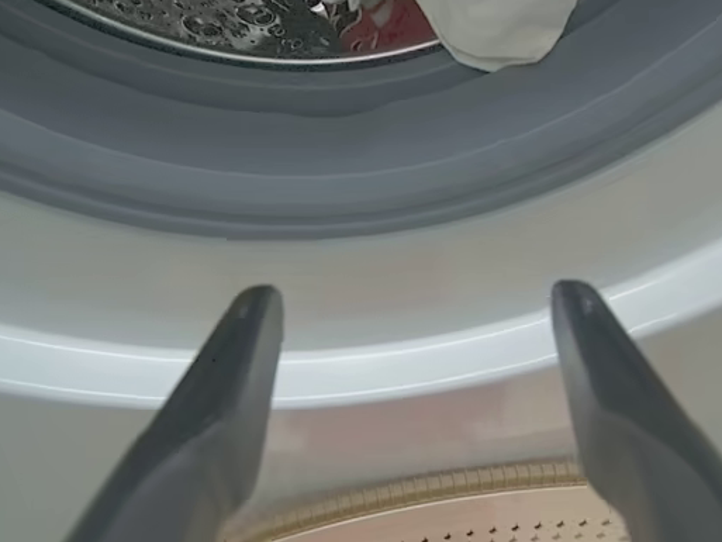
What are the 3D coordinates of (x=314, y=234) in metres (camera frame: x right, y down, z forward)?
(-0.015, -0.011, 0.219)

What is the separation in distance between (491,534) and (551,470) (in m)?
0.051

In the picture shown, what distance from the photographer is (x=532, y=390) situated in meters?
0.276

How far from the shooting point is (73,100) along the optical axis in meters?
0.193

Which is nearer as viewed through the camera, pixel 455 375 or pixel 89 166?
pixel 89 166

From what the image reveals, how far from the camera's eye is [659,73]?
0.177 metres

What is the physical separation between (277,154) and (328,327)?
0.252 feet

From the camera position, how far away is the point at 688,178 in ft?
0.699

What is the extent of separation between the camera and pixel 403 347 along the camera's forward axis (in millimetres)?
266

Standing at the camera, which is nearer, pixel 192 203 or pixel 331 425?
pixel 192 203

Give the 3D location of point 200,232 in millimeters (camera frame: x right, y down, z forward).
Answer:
(-49, -11, 214)

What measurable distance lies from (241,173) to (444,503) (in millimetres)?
198

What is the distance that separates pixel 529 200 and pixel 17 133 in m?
0.147

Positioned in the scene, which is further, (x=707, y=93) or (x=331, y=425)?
(x=331, y=425)

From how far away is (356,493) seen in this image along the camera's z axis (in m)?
0.326

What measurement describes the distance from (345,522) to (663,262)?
18.3cm

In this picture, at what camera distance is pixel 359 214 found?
213mm

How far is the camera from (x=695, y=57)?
0.172 m

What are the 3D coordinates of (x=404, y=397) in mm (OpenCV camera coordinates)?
(17, 48, 269)

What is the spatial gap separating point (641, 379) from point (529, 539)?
0.310 meters

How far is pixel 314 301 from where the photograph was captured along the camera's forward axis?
0.811 ft
